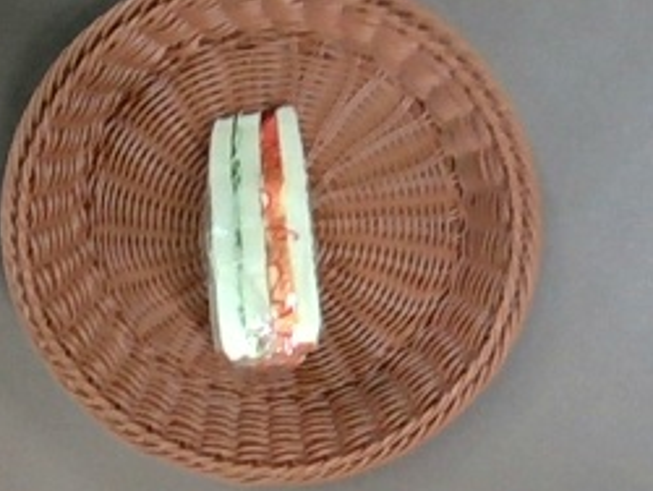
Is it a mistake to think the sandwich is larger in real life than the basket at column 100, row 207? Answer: yes
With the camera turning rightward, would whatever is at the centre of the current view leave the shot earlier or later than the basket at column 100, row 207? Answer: later
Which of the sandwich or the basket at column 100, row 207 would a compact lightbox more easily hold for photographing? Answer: the sandwich
